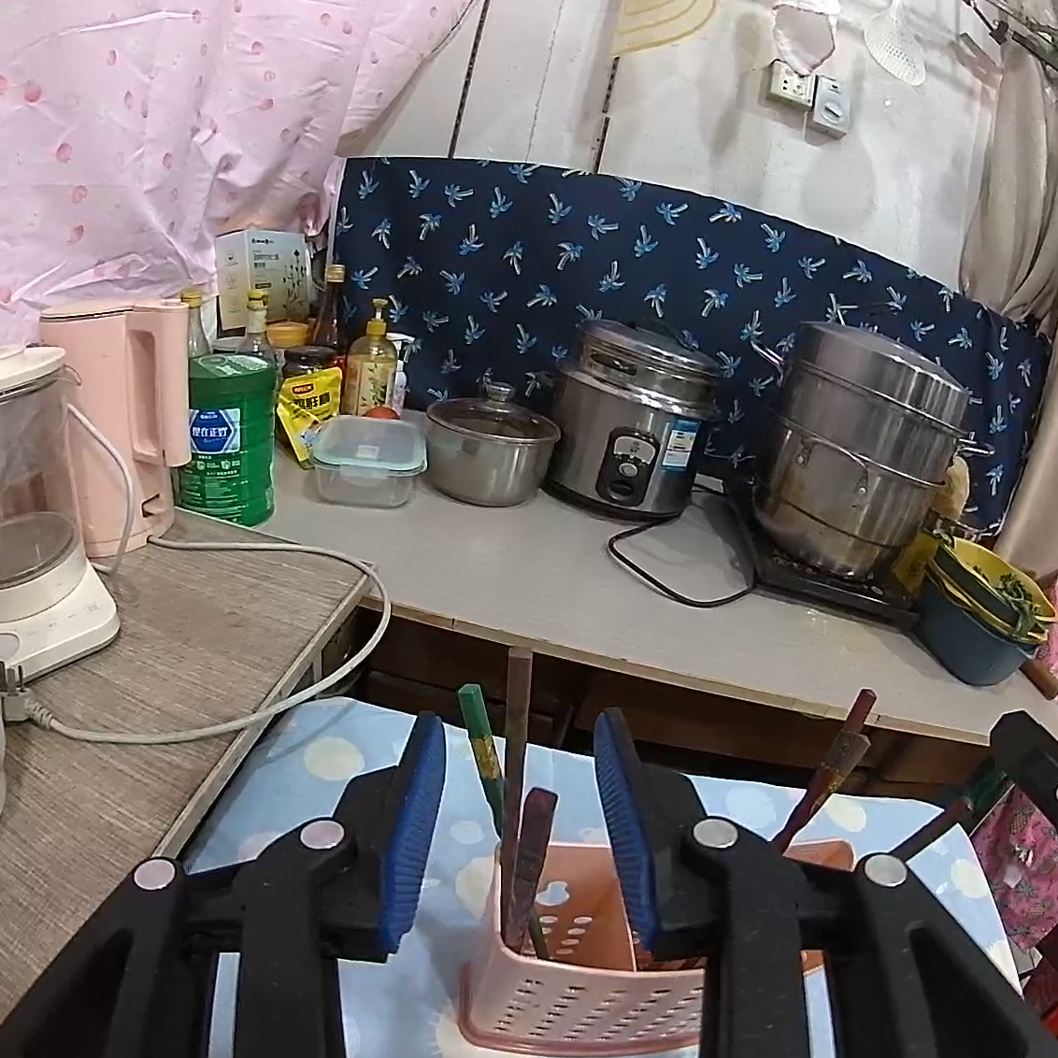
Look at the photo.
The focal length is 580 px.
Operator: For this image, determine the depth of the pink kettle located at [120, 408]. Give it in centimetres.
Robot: I'd estimate 41.2 centimetres.
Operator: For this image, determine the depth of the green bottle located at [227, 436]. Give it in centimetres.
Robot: I'd estimate 53.9 centimetres.
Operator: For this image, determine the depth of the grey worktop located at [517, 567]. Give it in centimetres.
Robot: I'd estimate 65.7 centimetres.
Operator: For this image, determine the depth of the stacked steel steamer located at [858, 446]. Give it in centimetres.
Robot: I'd estimate 61.7 centimetres.
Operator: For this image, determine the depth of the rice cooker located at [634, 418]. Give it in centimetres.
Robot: I'd estimate 74.1 centimetres.
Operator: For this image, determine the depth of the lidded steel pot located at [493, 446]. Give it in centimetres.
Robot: I'd estimate 73.8 centimetres.
